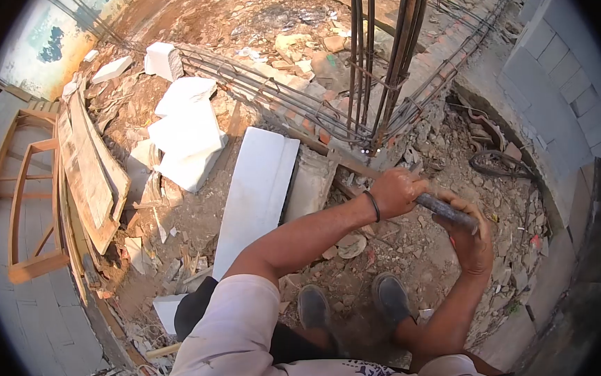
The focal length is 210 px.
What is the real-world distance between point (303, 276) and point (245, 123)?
0.660 m

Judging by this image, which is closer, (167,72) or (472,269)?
(472,269)

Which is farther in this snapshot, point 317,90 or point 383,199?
point 317,90

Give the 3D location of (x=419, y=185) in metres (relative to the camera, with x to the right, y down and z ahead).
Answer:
(0.204, -0.005, 0.328)

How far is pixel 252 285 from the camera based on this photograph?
0.842ft

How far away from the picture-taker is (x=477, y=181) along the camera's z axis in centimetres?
58.9

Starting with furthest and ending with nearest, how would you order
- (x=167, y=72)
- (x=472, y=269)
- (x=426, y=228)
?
(x=167, y=72)
(x=426, y=228)
(x=472, y=269)

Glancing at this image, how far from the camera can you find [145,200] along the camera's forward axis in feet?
2.575

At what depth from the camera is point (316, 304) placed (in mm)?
583

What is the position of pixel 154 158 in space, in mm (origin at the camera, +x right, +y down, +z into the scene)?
(-658, -135, 797)

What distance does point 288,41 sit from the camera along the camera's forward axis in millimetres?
842

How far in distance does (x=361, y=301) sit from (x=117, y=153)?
4.216 ft

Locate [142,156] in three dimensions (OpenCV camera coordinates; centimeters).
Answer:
(-72.6, -14.6, 78.0)

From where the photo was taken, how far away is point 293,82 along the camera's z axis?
0.692 meters

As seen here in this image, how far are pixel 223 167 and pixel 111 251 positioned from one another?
909 mm

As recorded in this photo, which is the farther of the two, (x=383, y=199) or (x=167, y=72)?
(x=167, y=72)

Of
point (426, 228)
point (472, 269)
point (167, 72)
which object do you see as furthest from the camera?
point (167, 72)

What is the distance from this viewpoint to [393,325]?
1.545 feet

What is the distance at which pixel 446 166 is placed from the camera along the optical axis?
675 mm

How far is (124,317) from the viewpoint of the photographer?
85.6 centimetres

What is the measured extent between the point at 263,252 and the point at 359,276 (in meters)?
0.437

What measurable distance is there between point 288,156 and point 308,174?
0.098 m

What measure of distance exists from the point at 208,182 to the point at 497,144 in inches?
46.67
